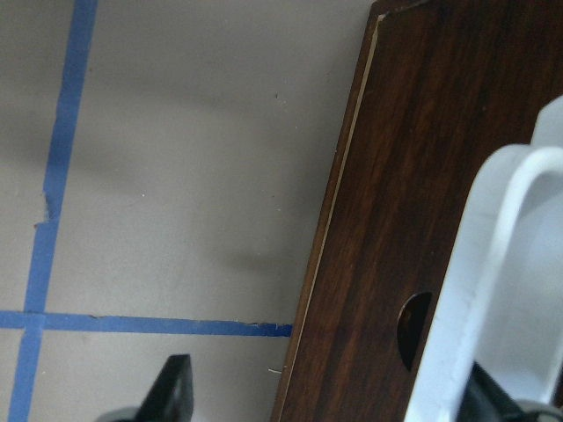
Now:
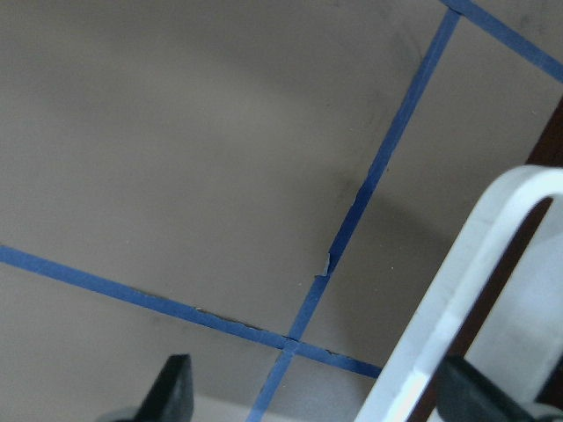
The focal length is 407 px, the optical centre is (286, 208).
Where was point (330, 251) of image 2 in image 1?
[44, 188]
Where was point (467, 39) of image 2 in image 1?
out of view
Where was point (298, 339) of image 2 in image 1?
[42, 311]
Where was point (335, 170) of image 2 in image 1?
[11, 80]
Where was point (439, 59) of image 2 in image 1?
out of view
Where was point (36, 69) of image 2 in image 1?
out of view
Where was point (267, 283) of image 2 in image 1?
out of view
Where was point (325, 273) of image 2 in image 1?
[48, 219]
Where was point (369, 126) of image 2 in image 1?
[41, 12]
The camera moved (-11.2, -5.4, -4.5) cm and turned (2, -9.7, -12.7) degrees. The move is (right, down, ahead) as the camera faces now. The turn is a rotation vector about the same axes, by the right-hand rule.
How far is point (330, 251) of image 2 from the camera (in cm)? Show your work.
Match in image 1: (44, 188)
Lens distortion: small
With the camera's turn undone = (44, 188) rotated by (-2, 9.7, 12.7) degrees = (137, 162)
Parallax in x = 137 − 330 = -193 px
Pixels from centre = 137 − 286 = -149 px
Depth = (focal length × move right − pixels from centre × move ahead) / parallax = (407 × (-11.2) − (-149) × (-4.5)) / (-193) = (-4558.4 − 670.5) / (-193) = -5228.9 / (-193) = 27.1 cm
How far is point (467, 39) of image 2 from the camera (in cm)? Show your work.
Match in image 1: out of view, so can't triangulate
Estimated depth ≈ 25.5 cm
